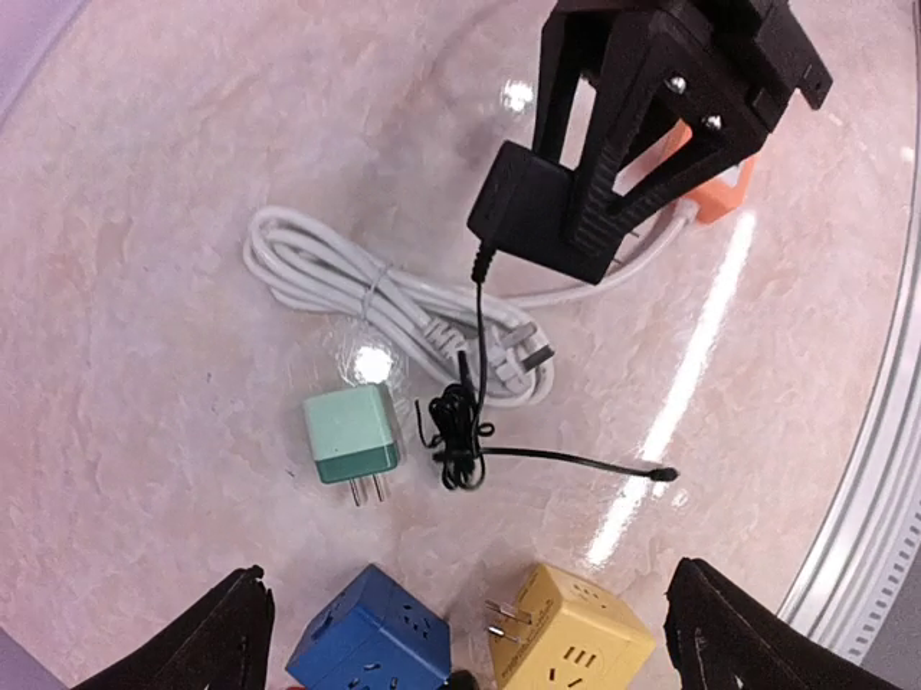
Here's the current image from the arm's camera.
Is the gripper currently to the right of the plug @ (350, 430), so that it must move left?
Yes

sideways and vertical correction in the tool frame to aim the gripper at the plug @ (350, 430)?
Left by 5.5 cm, down by 5.7 cm

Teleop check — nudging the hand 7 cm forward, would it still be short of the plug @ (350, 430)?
Yes

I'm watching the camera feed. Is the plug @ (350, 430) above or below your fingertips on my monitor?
Above

